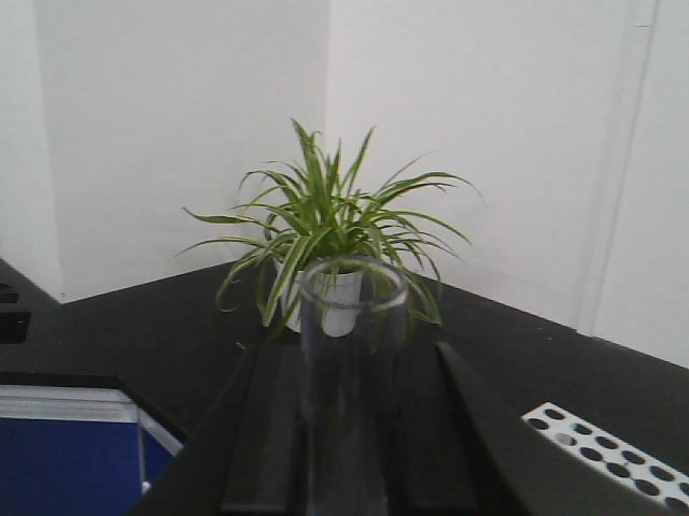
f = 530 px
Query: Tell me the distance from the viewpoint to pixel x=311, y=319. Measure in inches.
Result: 3.9in.
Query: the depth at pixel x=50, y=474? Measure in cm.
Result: 89.1cm.
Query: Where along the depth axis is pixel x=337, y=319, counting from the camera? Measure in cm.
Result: 9.7cm.
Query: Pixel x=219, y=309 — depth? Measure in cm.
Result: 103.5cm.
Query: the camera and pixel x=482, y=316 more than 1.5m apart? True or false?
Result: False.
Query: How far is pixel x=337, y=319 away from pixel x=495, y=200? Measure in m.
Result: 1.094m.
